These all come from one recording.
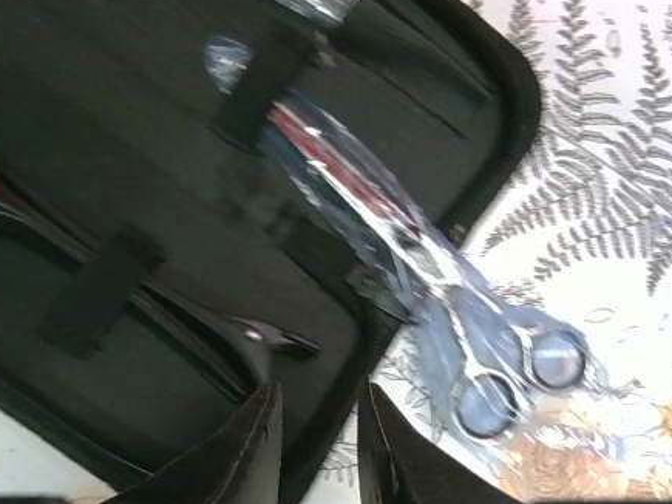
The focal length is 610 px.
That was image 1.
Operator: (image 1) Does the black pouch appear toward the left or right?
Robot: left
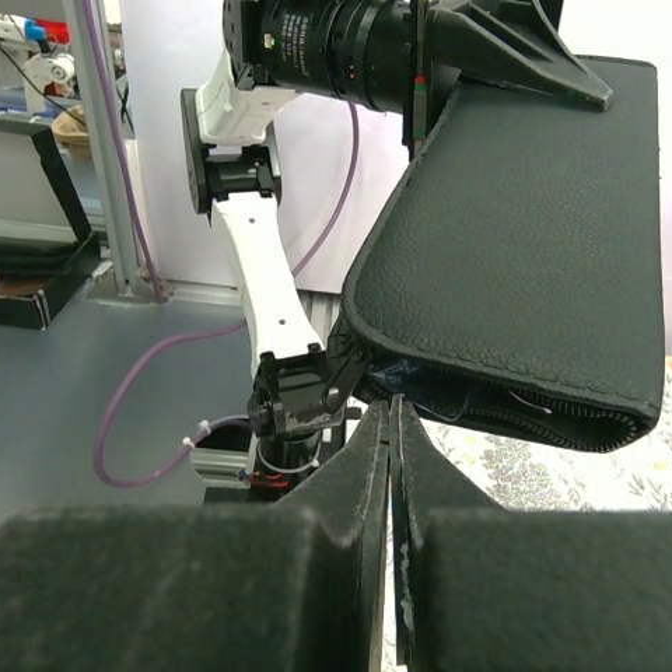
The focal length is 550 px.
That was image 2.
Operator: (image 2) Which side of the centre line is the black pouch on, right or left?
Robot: right
